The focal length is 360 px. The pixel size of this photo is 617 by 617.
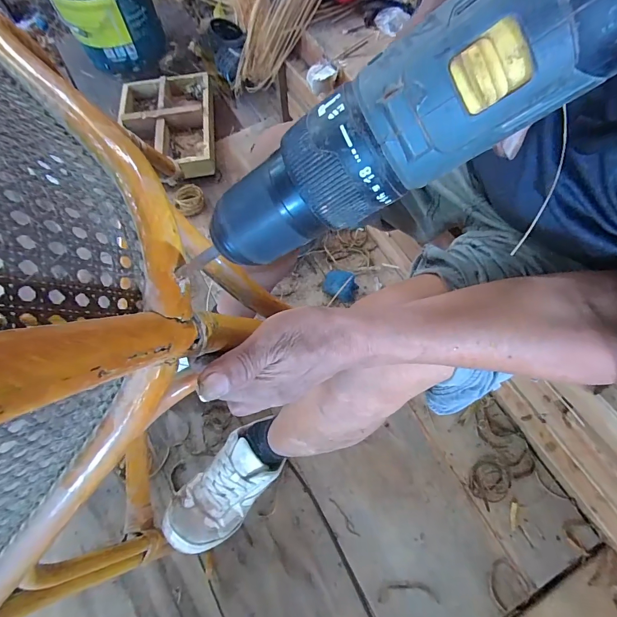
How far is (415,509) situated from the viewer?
2.083 ft

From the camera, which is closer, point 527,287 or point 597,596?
point 527,287

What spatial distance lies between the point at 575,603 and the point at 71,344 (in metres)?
0.827

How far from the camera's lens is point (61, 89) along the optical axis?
25.9cm

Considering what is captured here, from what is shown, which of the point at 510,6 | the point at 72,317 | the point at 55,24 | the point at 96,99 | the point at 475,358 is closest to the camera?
the point at 510,6

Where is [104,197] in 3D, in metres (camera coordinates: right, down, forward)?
(-0.124, -0.068, 0.219)

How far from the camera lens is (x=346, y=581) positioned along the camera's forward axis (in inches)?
23.78

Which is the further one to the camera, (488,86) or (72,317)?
(72,317)

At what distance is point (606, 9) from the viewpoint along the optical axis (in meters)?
0.099

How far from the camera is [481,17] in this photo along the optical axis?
106 mm

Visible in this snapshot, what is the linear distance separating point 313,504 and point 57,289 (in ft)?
2.008

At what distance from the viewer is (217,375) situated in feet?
0.719

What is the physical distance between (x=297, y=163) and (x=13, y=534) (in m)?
0.310

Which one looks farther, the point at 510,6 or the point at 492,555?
the point at 492,555

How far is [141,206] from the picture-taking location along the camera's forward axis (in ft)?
0.701

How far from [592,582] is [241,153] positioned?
3.808 ft

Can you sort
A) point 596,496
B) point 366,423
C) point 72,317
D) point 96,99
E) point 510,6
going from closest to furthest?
point 510,6 < point 72,317 < point 366,423 < point 596,496 < point 96,99

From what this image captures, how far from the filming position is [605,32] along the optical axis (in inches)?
4.06

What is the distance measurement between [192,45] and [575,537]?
1.646 meters

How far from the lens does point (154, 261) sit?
0.207 metres

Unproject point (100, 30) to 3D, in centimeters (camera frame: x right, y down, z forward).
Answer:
(-60.1, -80.5, 104.0)

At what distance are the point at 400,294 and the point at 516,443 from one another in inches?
20.90

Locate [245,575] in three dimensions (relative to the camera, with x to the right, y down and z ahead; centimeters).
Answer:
(-10.6, 45.0, 60.1)
